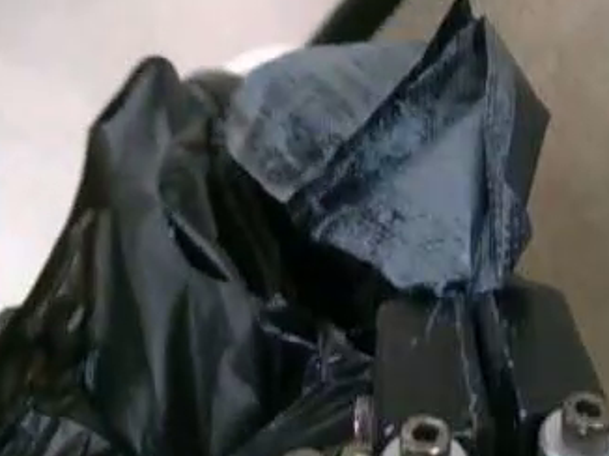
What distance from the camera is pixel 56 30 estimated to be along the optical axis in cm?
58.0

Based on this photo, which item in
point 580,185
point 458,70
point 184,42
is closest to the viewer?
point 458,70

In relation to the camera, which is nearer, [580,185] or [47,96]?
[580,185]

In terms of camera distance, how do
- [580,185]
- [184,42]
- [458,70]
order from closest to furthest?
[458,70] < [580,185] < [184,42]

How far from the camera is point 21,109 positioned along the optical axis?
619 millimetres

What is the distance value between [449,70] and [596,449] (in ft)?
0.244

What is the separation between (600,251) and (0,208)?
59.5cm

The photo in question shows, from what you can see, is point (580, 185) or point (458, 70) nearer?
point (458, 70)

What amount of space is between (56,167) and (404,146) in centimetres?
60.2

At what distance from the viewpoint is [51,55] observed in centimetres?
59.4

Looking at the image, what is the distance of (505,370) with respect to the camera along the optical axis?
0.101 m

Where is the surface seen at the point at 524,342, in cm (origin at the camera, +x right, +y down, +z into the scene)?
(4.0, 1.5, 10.5)

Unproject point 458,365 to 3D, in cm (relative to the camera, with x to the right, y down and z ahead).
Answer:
(2.8, 1.8, 10.5)

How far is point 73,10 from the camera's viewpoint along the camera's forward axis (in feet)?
1.875

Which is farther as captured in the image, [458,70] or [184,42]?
[184,42]

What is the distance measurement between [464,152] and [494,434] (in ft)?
0.173

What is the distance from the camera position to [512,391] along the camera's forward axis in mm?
96

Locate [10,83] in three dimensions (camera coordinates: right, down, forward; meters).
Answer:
(-0.265, -0.098, 0.600)

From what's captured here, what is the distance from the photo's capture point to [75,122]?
0.642 metres

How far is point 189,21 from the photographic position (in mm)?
604

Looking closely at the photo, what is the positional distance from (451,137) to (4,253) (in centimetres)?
69.3

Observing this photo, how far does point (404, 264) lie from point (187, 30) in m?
0.521

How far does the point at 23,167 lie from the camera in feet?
2.170
